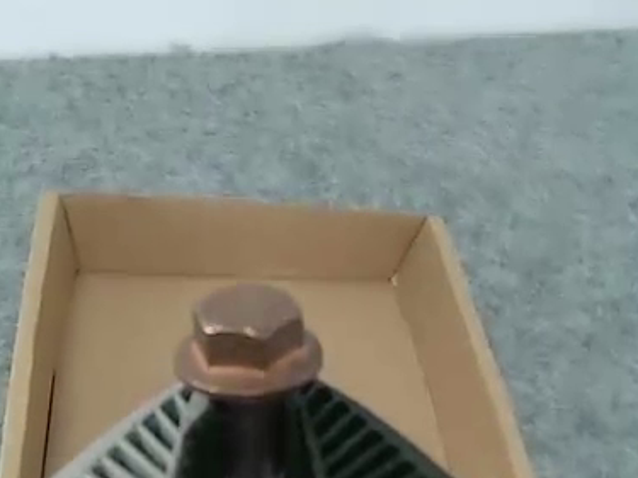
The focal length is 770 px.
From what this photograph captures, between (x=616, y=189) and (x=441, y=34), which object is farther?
(x=441, y=34)

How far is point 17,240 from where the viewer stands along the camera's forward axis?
1.108ft

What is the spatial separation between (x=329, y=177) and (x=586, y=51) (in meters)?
0.273

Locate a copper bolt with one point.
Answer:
(250, 342)

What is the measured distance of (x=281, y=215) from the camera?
12.66 inches

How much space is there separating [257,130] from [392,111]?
8.8 centimetres

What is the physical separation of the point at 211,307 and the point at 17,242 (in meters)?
0.256

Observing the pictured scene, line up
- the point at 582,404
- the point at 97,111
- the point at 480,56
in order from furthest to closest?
the point at 480,56, the point at 97,111, the point at 582,404

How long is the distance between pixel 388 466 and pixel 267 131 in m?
0.352

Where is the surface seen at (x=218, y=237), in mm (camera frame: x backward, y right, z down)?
(-325, -42, -1)

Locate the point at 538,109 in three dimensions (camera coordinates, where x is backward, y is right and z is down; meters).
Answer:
(-0.500, 0.140, -0.082)

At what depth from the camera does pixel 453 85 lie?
505 mm

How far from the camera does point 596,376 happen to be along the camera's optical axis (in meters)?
0.322

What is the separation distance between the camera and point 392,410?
298mm

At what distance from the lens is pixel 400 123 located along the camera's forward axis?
0.461 m

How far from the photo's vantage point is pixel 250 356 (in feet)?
0.343

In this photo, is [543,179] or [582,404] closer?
[582,404]

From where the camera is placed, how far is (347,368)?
309 mm
